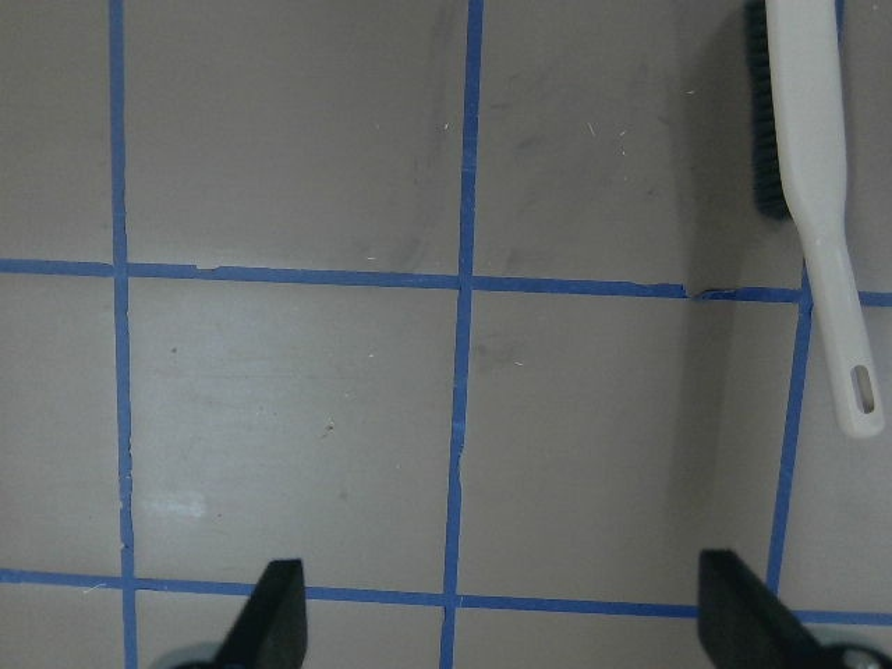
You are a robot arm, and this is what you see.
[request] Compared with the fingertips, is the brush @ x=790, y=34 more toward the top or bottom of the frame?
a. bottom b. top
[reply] b
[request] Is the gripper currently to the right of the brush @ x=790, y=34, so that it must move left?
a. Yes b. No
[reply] b
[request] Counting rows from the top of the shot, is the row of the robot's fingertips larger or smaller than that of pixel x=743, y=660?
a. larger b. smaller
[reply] b
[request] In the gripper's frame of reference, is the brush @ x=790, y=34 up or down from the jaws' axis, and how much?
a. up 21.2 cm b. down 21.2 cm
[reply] a
